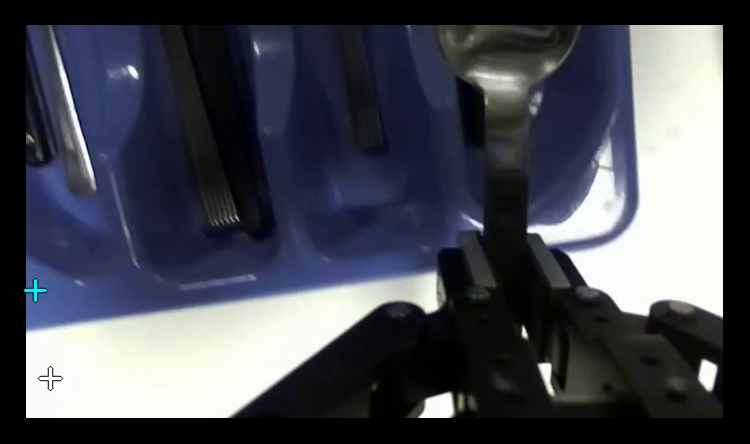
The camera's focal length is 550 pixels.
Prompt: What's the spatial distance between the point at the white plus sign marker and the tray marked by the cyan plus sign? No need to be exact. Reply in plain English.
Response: Estimated: 9 cm.

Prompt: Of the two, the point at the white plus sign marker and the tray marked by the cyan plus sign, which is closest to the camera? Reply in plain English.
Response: The tray marked by the cyan plus sign, I think.

